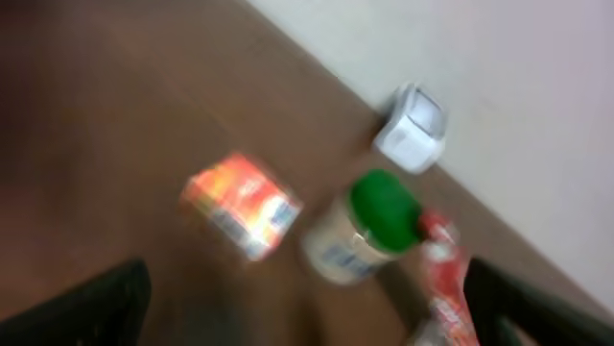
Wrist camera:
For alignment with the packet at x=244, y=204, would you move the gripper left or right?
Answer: left
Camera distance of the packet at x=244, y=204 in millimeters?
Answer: 228 millimeters
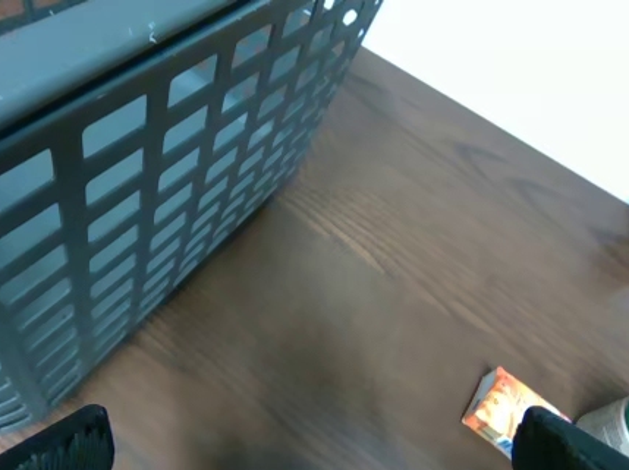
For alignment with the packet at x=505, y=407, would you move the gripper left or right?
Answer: right
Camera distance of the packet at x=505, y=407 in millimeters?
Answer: 363 millimeters
